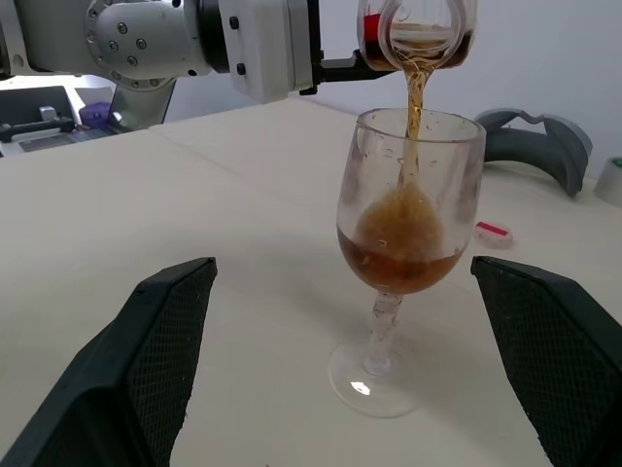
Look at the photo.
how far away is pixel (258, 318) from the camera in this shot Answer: Around 0.299 meters.
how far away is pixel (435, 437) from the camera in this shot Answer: Around 0.220 meters.
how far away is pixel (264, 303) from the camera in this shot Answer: Around 0.315 meters.
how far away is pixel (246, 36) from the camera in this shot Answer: Around 0.174 meters.
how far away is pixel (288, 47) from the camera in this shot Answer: Around 0.184 meters.
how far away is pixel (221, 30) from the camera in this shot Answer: Around 0.208 meters.
